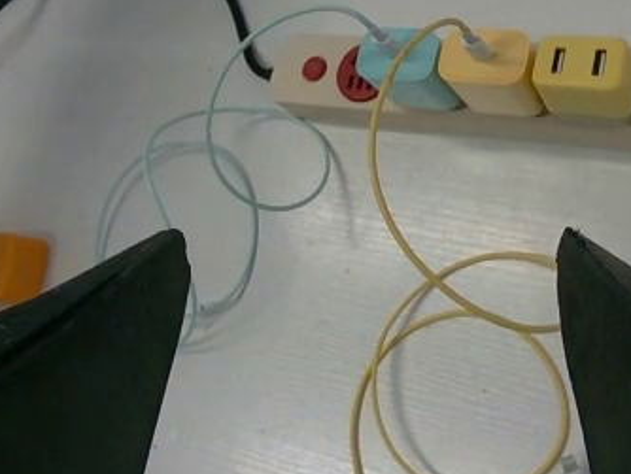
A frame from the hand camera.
Question: What left-right shift would put the TCP in line with the beige power strip in m? Round it.
Answer: left: 0.04

Question: What's the along-axis gap between the gripper tips and the beige power strip in m? Round it. Digits only.
Answer: 0.24

Question: Is the teal charger at [420, 87] at a distance of less than 0.1m from the tips of the gripper fingers? Answer yes or no.
Answer: No.

